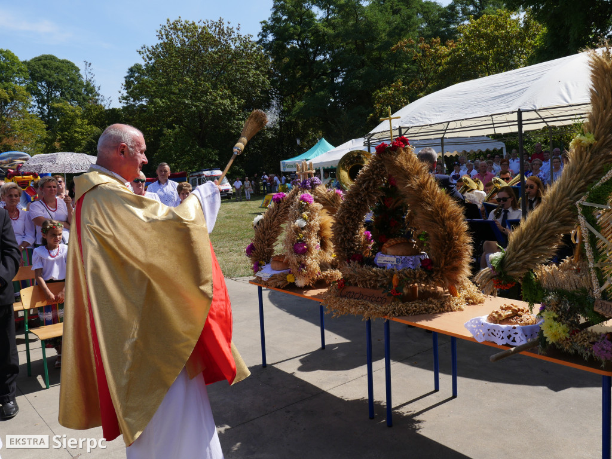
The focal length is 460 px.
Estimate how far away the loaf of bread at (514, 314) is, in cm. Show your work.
Edge pixels: (487, 315), (536, 318)
Actual size ≈ 26.3 cm
Apparent size = √((536 - 487)² + (318 - 315)²) = 49 px
Distance = focal length · actual size / apparent size = 460 · 26.3 / 49 = 246.9 cm
